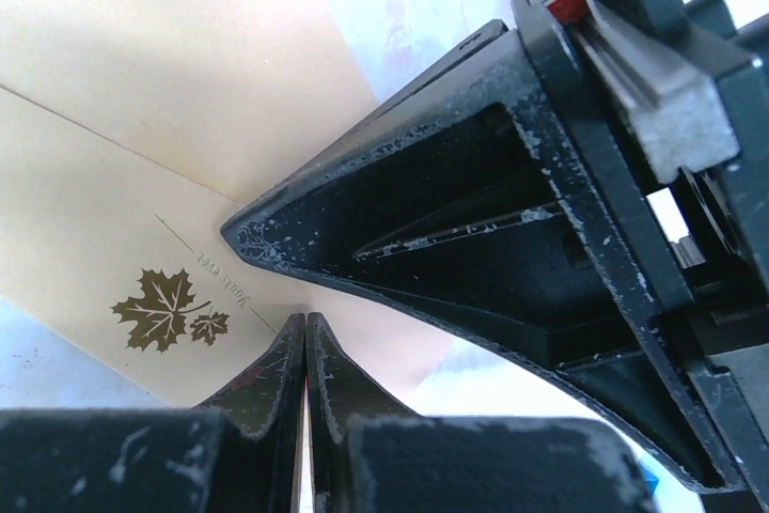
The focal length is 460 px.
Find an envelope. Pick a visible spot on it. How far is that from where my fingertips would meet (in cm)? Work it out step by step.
Where the fingertips would meet: at (305, 323), depth ~ 14.9 cm
Envelope: at (79, 227), depth ~ 10.7 cm
Forward = object depth - fingertip depth = 10.7 - 14.9 = -4.2 cm
Right of the fingertips ~ -5.1 cm
Down from the fingertips ~ -2.8 cm
Straight-line distance = sqrt(forward**2 + right**2 + down**2) = sqrt((-4.2)**2 + (-5.1)**2 + (-2.8)**2) = 7.2 cm
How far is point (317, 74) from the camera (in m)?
0.13
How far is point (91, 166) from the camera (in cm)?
10.5
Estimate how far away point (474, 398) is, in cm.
23.5
